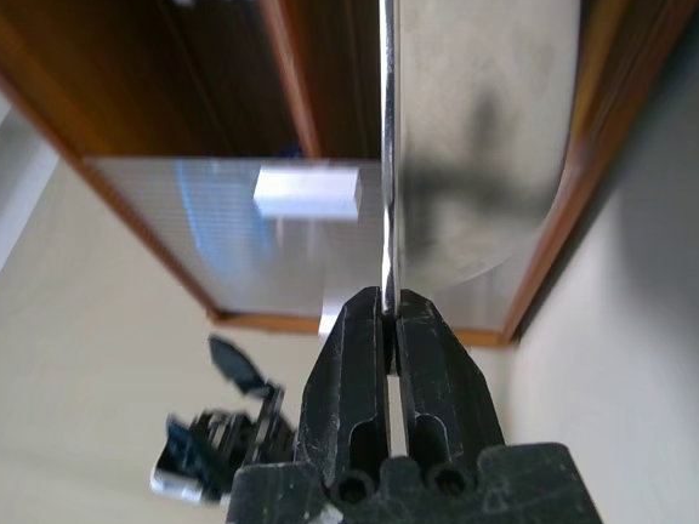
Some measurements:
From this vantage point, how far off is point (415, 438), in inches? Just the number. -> 2.9
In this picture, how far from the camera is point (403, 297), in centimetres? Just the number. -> 10.1
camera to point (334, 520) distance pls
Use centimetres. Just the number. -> 5.5
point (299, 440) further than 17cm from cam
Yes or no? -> No.
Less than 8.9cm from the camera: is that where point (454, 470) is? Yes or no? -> Yes.
